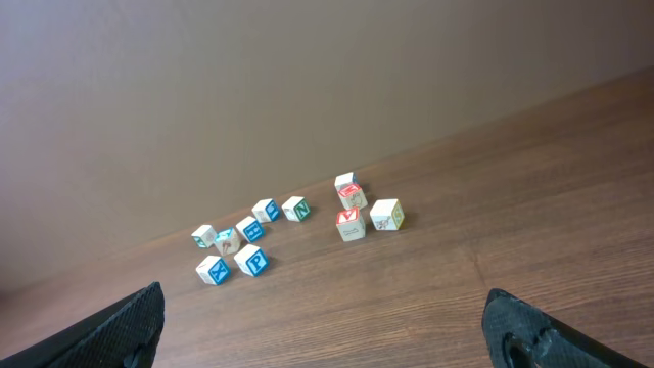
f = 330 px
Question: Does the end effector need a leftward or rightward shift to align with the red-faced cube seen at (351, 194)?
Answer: My answer: right.

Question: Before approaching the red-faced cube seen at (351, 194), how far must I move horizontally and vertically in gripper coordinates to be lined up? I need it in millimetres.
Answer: Move the gripper 37mm to the right and 148mm down.

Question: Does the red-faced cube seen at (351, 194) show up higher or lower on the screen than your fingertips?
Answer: The red-faced cube seen at (351, 194) is higher in the frame.

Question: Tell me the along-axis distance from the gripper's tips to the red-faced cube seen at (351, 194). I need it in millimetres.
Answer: It's 368mm.

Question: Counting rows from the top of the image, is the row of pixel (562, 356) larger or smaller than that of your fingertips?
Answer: The row number is larger for pixel (562, 356).

